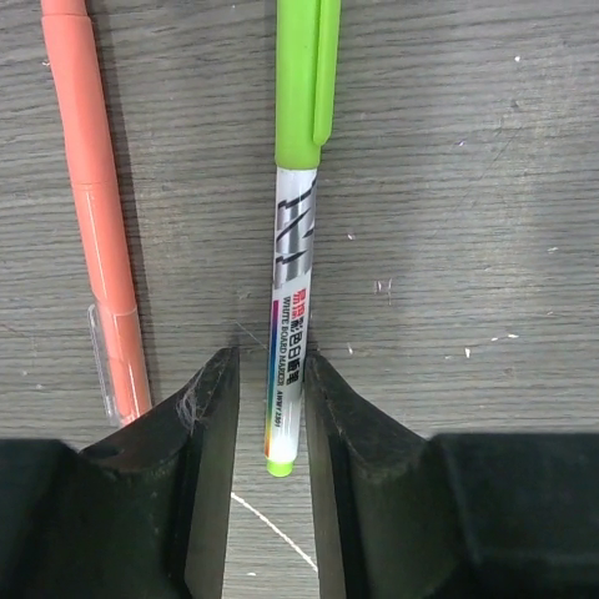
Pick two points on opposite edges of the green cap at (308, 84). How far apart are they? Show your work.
Real size ≈ 1.3 cm
Edges: (276, 83), (333, 85)
Size in pixels = √((333 - 276)² + (85 - 83)²) = 57 px
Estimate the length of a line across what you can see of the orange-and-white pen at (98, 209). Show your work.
Real size ≈ 1.1 cm
Edges: (78, 213), (120, 206)
Size in pixels = √((120 - 78)² + (213 - 206)²) = 43 px
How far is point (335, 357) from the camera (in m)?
0.149
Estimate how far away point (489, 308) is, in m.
0.137
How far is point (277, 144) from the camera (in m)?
0.115
